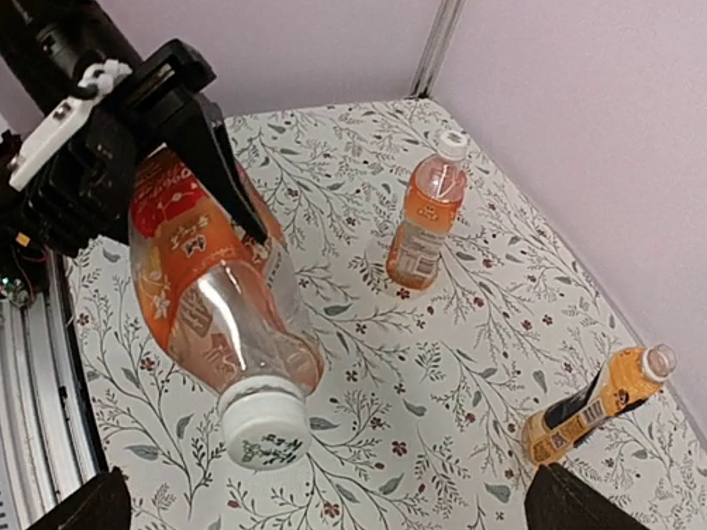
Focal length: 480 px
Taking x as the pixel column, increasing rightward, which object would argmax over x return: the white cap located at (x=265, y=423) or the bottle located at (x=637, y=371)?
the bottle
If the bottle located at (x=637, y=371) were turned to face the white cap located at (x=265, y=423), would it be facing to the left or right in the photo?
left
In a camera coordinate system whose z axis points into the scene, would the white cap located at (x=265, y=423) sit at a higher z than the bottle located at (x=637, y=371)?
no
